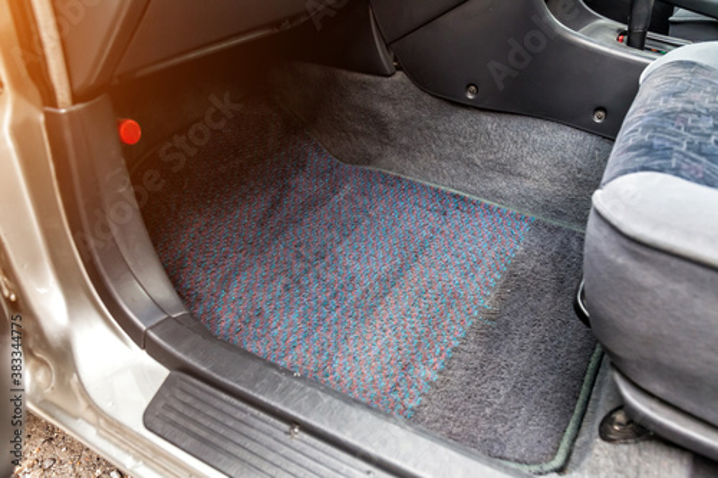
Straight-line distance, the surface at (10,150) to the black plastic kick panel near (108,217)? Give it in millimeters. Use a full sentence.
The Euclidean distance from the surface at (10,150) to the black plastic kick panel near (108,217) measures 124 millimeters.
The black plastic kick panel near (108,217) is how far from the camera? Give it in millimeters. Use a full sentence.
Seen from the camera, the black plastic kick panel near (108,217) lies at a depth of 948 millimeters.
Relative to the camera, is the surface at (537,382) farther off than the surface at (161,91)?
No
